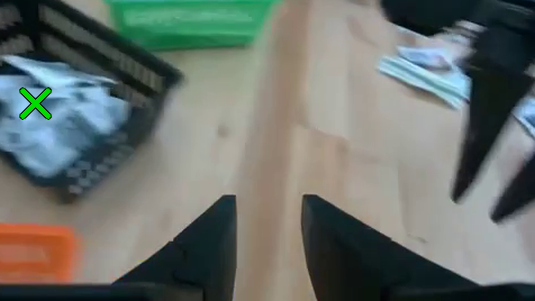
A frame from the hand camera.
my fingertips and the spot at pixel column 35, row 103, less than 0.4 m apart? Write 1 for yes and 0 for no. 1
